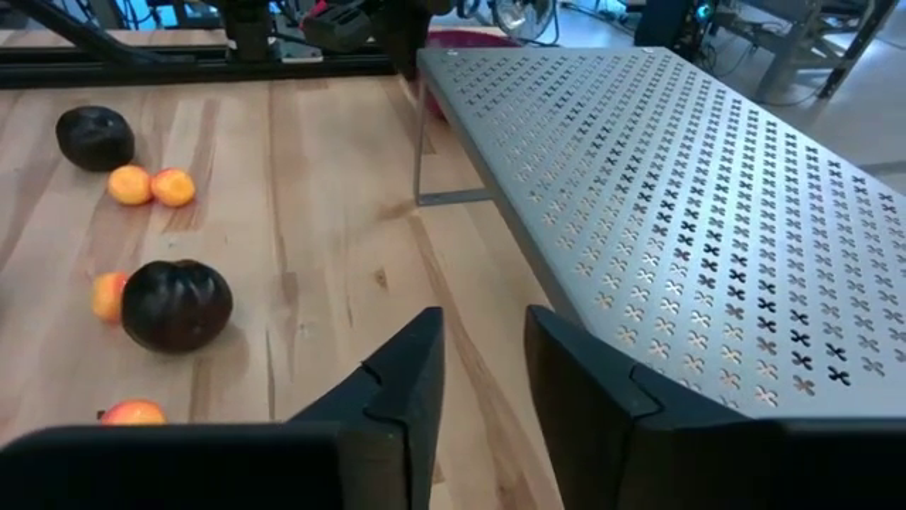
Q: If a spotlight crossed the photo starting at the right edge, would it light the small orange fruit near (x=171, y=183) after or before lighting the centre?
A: after
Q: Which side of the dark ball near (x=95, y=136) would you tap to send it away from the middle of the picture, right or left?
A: right
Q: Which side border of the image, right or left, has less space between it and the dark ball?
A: left
